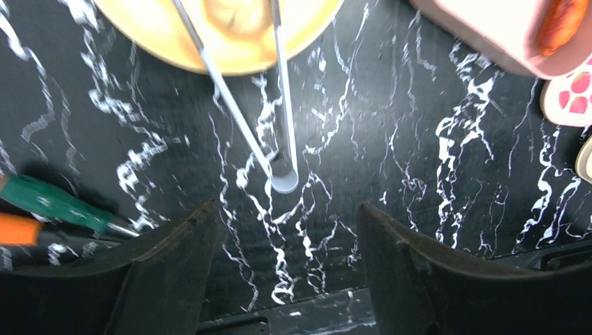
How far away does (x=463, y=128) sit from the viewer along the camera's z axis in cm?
32.1

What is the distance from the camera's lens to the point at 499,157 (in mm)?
345

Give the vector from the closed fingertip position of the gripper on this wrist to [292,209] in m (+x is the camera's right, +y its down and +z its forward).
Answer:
(0.004, 0.025, 0.177)

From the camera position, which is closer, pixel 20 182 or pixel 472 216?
pixel 20 182

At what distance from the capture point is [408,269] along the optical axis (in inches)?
3.40

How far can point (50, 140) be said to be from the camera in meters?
0.26

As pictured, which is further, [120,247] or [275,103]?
[275,103]

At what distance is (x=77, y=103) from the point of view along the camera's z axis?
0.25 meters

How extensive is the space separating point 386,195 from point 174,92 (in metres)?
0.24

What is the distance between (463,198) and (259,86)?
277mm

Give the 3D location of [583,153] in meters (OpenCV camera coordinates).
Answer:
(0.344, -0.020, 0.350)

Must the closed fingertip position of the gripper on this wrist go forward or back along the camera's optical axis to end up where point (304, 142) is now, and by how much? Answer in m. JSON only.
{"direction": "forward", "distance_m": 0.147}

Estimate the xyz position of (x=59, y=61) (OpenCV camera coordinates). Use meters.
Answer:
(-0.180, -0.085, 0.232)

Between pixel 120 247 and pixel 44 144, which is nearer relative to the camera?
pixel 120 247

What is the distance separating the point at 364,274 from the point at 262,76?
0.28m

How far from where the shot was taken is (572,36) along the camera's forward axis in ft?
0.90

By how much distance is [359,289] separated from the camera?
0.40 m

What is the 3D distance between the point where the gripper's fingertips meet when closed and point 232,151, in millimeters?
152

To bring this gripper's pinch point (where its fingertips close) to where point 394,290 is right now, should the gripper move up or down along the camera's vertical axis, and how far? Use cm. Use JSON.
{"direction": "down", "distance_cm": 2.2}

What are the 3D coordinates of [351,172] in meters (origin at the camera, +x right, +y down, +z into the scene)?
(0.064, 0.002, 0.320)

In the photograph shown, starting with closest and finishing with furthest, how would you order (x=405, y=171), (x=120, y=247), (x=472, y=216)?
1. (x=120, y=247)
2. (x=405, y=171)
3. (x=472, y=216)

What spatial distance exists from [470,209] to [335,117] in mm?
220

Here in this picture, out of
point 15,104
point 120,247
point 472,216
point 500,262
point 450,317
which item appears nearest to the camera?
point 450,317

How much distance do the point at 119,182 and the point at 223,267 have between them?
14.4 centimetres

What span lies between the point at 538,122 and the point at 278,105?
0.965 ft

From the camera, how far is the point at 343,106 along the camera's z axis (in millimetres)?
288

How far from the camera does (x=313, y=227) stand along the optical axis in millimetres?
341
